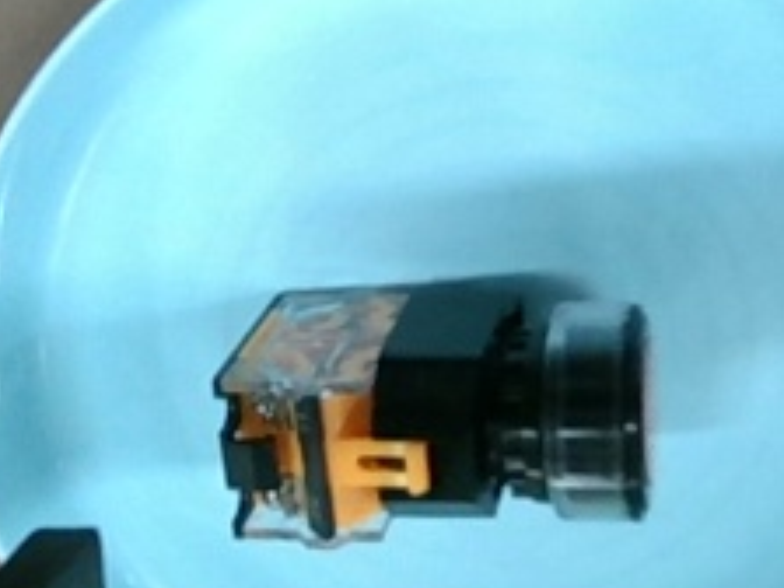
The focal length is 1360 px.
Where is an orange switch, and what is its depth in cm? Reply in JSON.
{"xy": [439, 414], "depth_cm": 20.8}
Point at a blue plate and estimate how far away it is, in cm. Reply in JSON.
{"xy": [509, 12], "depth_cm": 22.5}
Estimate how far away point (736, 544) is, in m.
0.256
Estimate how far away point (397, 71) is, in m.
0.229
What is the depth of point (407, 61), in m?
0.228
